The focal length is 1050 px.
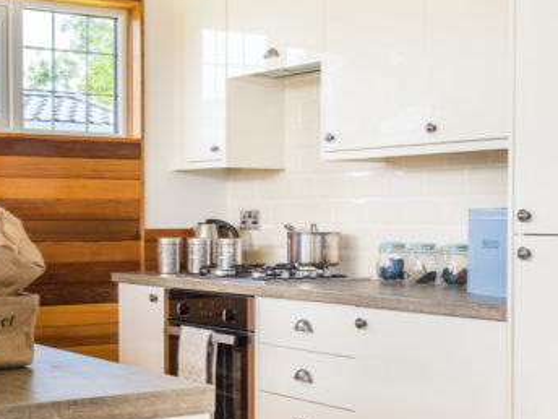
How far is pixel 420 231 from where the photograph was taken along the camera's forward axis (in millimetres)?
4023

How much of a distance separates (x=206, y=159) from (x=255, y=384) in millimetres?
1122

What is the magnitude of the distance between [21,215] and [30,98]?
52 centimetres

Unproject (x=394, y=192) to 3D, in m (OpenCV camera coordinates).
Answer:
(0.44, -0.07, 4.13)

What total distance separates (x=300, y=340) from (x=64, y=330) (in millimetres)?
1298

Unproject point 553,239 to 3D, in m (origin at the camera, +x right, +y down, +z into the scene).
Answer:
(0.72, 0.07, 2.87)

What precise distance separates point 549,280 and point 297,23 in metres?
1.66

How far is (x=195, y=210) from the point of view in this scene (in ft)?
16.1

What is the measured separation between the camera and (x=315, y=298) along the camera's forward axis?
3.61 m

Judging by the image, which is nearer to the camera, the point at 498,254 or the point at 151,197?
the point at 498,254

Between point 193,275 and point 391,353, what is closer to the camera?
point 391,353

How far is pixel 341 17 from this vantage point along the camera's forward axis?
153 inches

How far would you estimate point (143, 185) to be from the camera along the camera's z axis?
475cm

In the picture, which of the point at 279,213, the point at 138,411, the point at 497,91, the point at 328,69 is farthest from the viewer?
the point at 279,213

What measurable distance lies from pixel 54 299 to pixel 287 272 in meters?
1.03

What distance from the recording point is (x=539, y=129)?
2.90 metres

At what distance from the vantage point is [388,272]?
3.98 m

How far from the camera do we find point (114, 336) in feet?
15.4

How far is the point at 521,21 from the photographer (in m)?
2.93

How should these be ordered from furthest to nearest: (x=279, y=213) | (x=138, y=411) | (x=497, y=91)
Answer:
1. (x=279, y=213)
2. (x=497, y=91)
3. (x=138, y=411)

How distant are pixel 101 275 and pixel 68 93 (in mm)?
823

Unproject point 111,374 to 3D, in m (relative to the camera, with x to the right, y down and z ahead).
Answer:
(-0.28, 0.27, 1.74)

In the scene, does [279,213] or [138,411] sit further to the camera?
[279,213]
